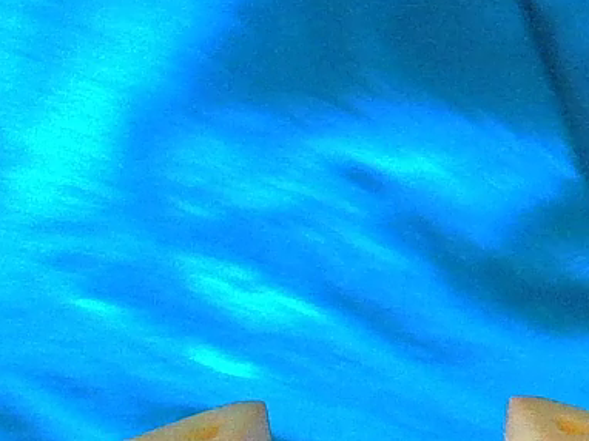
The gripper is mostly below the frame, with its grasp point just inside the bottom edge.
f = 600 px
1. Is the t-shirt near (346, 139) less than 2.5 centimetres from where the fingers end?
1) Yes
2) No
2
